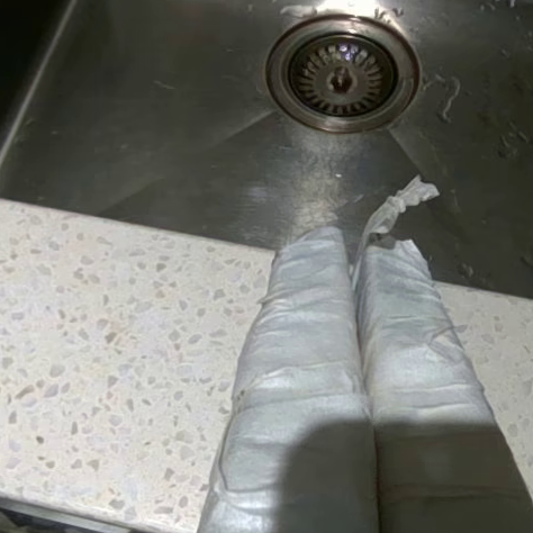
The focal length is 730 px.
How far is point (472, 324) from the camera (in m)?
0.227
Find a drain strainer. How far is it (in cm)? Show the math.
Pixel: (342, 72)
Edge pixels: (267, 80), (415, 68)
Size in the image = sqrt((415 - 267)^2 + (80 - 68)^2) = 148 px
True size: about 11.4 cm
Distance = focal length * true size / size in the image = 730 * 11.4 / 148 = 56.2 cm
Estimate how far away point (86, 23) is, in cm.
58.9
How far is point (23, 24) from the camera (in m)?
0.541
